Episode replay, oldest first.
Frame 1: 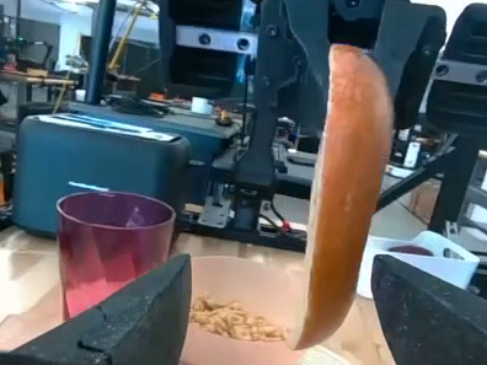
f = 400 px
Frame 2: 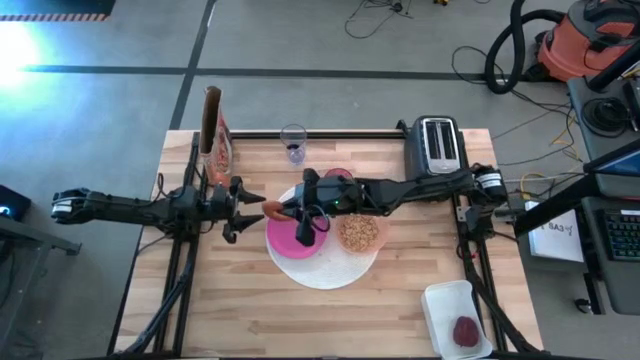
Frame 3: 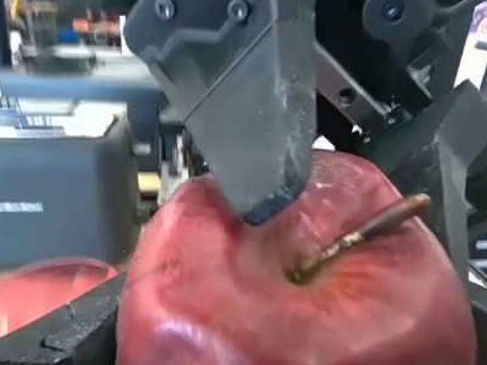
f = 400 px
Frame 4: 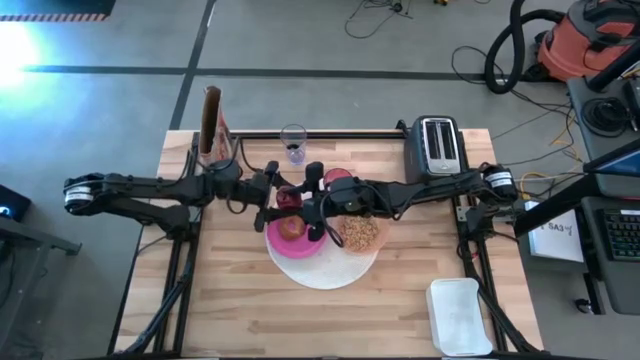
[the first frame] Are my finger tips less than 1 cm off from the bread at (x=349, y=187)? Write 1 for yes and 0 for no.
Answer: 0
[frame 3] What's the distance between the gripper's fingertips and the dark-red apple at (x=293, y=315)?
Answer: Around 4.8 cm to the dark-red apple at (x=293, y=315).
